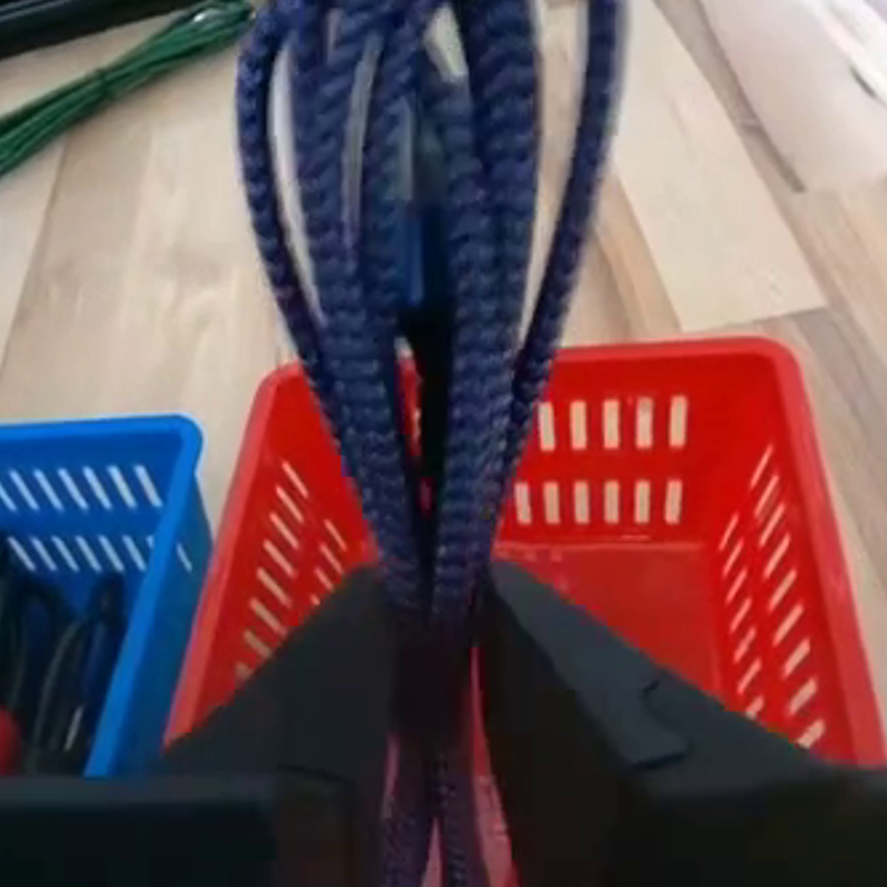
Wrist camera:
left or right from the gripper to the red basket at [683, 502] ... right
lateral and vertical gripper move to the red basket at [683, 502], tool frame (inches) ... 2.6 to the right / 1.0 down
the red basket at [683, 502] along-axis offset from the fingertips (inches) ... 3.5
